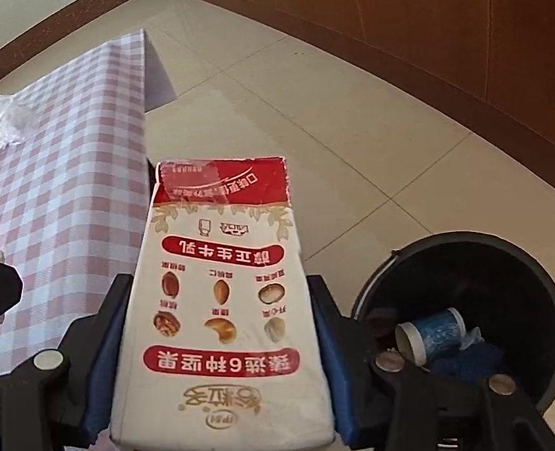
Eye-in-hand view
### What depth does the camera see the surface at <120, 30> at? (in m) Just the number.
1.887

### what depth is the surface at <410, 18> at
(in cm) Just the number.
75.0

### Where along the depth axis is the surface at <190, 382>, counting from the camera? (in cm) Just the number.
8.7

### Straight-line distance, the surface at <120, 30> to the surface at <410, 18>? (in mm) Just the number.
1749

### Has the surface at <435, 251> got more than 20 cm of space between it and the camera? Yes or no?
Yes

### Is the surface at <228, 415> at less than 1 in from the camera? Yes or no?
No

